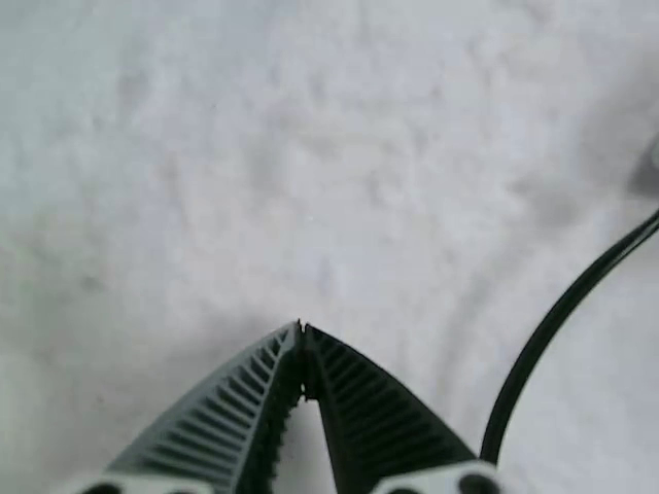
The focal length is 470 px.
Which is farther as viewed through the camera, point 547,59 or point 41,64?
point 41,64

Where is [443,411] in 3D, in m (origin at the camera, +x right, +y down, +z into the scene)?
(0.033, 0.045, 0.125)

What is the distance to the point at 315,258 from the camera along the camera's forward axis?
0.437ft

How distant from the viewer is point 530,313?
0.412ft

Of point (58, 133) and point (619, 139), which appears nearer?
point (619, 139)

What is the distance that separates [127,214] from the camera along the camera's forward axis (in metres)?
0.142

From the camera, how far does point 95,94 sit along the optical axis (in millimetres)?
149

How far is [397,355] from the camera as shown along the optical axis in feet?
0.417

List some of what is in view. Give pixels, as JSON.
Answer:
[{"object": "black cord", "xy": [555, 318]}]

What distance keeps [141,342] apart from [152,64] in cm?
8.6

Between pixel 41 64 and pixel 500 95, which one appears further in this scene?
pixel 41 64

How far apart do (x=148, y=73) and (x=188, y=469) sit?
11.7 centimetres

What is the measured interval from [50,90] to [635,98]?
0.176 metres

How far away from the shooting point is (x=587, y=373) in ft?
0.402

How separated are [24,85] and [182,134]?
0.058 m

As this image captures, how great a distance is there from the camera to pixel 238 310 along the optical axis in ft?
0.439

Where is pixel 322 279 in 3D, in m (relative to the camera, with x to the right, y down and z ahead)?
(0.001, 0.011, 0.132)

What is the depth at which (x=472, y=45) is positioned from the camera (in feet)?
0.445
